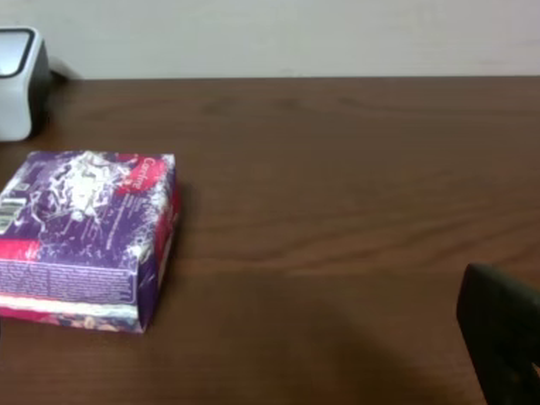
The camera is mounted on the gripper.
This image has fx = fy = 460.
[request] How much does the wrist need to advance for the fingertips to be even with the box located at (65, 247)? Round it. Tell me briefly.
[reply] 14 cm or so.
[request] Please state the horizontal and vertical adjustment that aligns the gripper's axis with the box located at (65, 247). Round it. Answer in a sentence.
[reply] The gripper should go 9 cm to the left and 9 cm down.
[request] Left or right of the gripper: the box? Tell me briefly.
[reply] I'm going with left.
